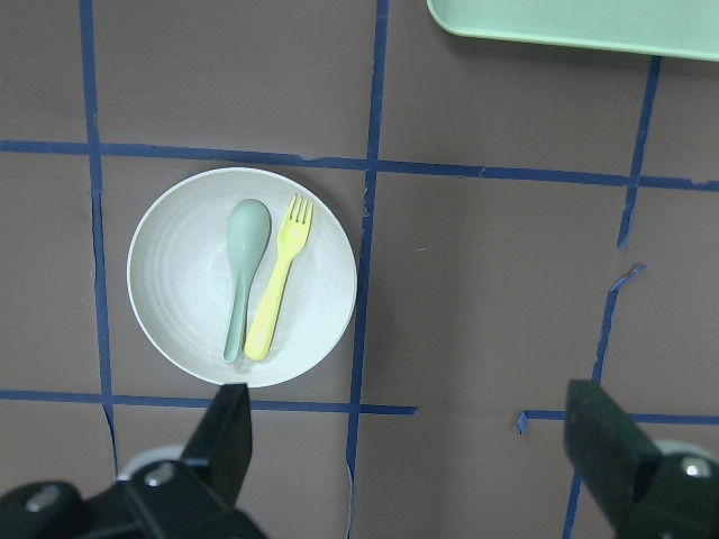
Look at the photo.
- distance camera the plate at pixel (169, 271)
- Roughly 474mm.
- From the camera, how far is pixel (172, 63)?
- It's 437mm away.
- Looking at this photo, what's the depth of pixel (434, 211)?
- 478mm, roughly.
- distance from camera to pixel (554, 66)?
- 451mm or so.
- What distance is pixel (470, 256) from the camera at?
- Looks like 489mm.
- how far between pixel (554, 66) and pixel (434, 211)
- ~160mm
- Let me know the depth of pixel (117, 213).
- It's about 467mm away.
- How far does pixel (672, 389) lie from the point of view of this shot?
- Approximately 533mm.
